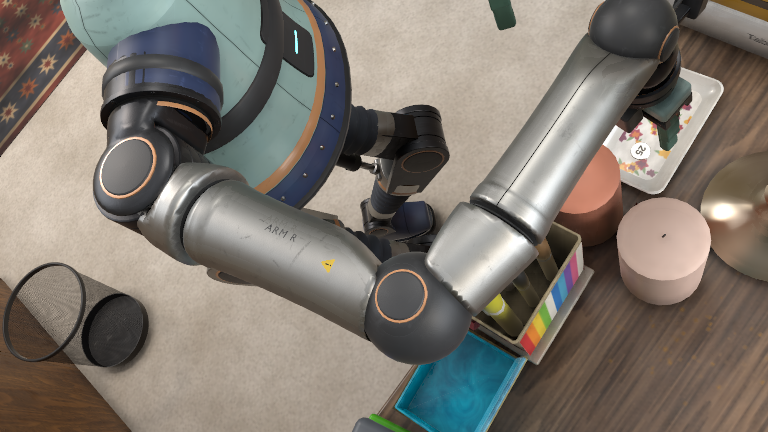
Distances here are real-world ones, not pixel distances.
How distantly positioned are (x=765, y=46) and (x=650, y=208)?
0.948 ft

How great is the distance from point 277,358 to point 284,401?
114mm

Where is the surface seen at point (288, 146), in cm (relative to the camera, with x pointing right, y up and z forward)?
(-11.8, 8.6, 83.5)

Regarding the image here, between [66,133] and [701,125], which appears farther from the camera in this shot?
[66,133]

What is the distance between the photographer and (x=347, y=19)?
2100 millimetres

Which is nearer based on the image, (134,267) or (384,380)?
(384,380)

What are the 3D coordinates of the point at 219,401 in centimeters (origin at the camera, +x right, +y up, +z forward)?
(-43.8, -49.4, 180.5)

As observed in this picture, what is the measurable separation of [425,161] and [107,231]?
124.1 cm

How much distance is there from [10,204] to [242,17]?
76.99 inches

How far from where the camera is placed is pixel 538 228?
509mm

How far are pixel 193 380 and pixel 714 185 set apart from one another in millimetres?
1476

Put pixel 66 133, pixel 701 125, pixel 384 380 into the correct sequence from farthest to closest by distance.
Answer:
pixel 66 133 > pixel 384 380 > pixel 701 125

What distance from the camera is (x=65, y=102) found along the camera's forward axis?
2414 millimetres

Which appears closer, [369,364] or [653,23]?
[653,23]

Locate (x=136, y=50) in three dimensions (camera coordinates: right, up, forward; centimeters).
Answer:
(-24.1, 16.1, 65.9)

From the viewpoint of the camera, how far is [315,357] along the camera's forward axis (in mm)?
1754

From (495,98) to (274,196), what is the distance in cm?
111.0

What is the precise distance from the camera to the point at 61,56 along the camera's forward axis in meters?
2.501

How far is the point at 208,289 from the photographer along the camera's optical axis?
1938 millimetres

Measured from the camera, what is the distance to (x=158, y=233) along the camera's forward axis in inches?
23.60

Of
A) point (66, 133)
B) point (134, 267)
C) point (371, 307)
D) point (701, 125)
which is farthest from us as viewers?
point (66, 133)

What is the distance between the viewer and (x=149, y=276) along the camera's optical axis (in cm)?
202.5

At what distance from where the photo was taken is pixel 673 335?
772 millimetres
